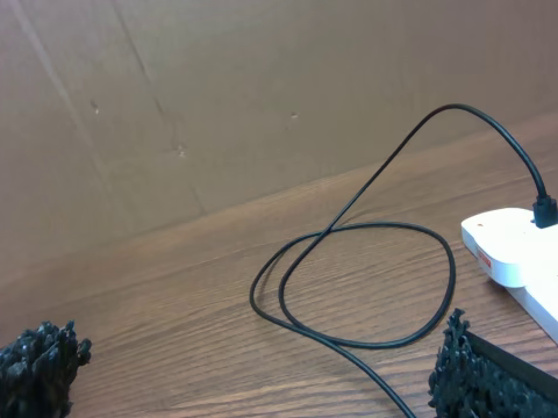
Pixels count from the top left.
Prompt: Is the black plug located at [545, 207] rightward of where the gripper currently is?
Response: Yes

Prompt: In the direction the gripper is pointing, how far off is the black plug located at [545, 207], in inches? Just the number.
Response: 6.8

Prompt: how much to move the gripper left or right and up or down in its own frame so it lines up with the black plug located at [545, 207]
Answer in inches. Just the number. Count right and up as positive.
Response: [8.0, -1.6]

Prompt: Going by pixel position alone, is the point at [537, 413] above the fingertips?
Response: No

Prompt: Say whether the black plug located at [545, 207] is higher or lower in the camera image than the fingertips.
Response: Higher

